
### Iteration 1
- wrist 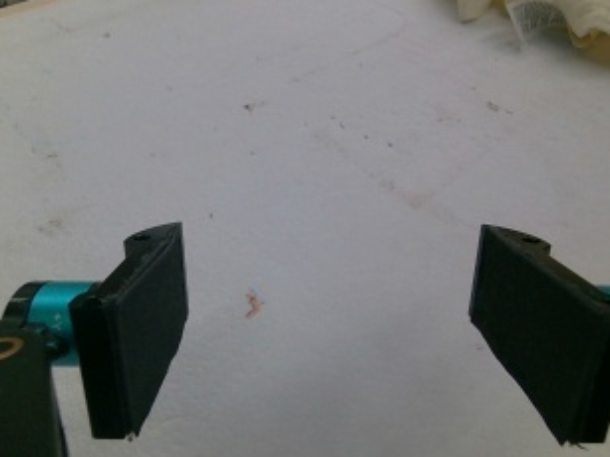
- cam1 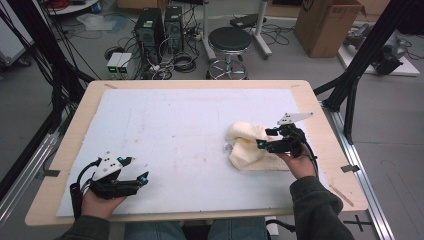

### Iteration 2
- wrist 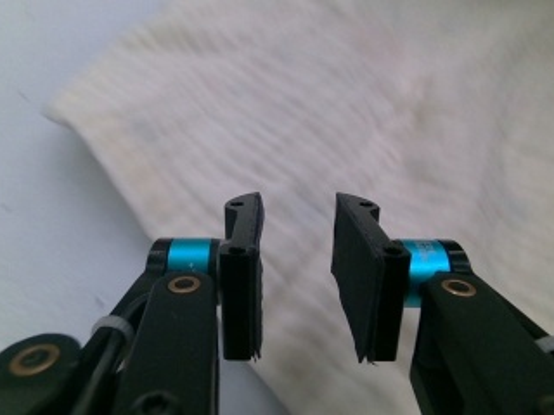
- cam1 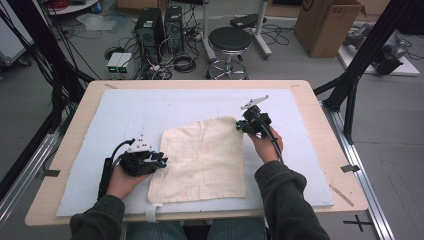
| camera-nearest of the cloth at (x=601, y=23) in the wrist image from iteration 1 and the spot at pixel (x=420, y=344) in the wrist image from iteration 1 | The spot at pixel (x=420, y=344) in the wrist image from iteration 1. |
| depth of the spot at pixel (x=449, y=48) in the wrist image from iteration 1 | 12.2 inches. |
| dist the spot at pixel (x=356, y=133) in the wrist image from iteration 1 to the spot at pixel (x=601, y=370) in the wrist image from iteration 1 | 7.6 inches. |
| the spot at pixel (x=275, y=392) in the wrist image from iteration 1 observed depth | 6.0 inches. |
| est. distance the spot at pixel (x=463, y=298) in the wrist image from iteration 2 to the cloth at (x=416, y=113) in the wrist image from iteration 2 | 5.3 inches. |
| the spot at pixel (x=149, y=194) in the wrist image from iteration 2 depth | 5.9 inches. |
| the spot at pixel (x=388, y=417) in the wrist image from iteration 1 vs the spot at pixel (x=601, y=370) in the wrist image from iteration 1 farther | The spot at pixel (x=388, y=417) in the wrist image from iteration 1. |
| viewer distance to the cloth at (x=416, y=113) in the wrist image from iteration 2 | 7.2 inches. |
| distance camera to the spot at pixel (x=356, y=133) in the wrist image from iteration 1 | 9.7 inches. |
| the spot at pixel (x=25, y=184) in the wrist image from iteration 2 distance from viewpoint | 5.8 inches. |
